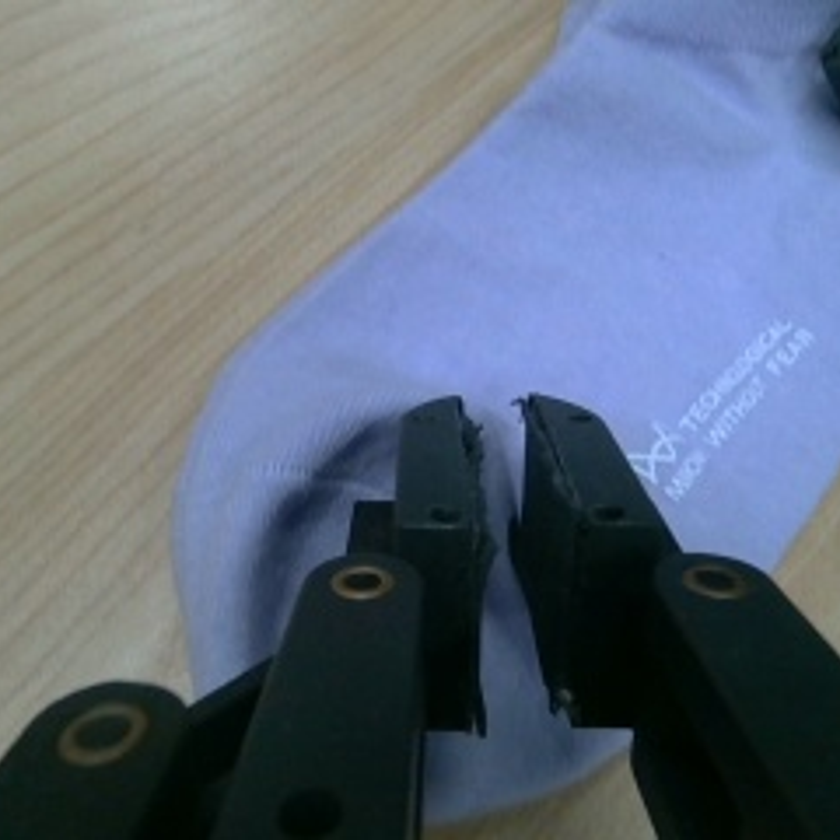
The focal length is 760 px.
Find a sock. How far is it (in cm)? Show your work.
Position in the image: (687, 264)
Opposite edges: (426, 191), (786, 543)
Span in the image = √((786 - 426)² + (543 - 191)²) = 503 px
Real span ≈ 7.9 cm
Depth = focal length × real span / span in the image = 760 × 7.9 / 503 = 11.9 cm
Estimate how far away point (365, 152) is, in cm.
14.6
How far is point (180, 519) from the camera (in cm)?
11.1
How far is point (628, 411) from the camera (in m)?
0.109
